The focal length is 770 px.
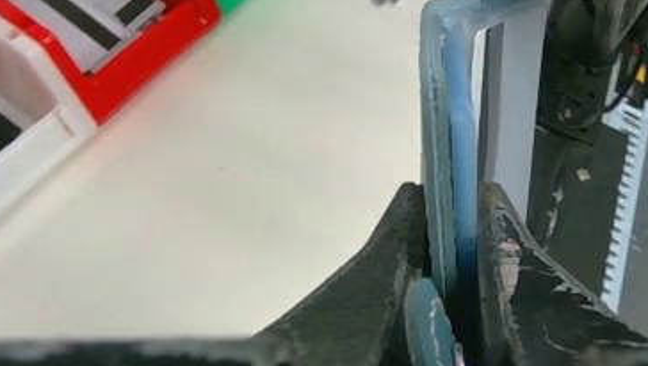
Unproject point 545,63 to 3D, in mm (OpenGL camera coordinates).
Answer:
(188, 101, -629)

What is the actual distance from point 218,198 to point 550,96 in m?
0.280

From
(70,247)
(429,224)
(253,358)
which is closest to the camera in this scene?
(253,358)

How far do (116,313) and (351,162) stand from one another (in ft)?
0.599

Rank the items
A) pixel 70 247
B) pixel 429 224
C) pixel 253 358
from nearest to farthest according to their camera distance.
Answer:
pixel 253 358, pixel 429 224, pixel 70 247

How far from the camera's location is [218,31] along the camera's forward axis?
59.1 cm

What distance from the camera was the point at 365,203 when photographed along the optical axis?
55.6 cm

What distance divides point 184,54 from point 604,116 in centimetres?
34.7

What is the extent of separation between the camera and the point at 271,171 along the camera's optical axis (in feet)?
1.807

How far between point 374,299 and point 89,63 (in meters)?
0.476

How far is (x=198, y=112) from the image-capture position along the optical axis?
0.559 metres

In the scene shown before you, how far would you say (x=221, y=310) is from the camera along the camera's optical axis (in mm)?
504

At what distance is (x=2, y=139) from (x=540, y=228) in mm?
367

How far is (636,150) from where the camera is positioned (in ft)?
2.053

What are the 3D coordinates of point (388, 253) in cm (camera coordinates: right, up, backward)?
(0.9, -0.9, -10.5)

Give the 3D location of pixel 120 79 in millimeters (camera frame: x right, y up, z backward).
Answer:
(-126, 67, -513)

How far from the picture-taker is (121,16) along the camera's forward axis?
552mm

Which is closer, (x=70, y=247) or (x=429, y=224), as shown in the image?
(x=429, y=224)

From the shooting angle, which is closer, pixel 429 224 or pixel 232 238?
pixel 429 224

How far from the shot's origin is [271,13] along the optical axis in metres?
0.607

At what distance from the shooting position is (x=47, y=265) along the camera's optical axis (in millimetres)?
496

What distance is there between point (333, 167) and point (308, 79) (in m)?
0.076
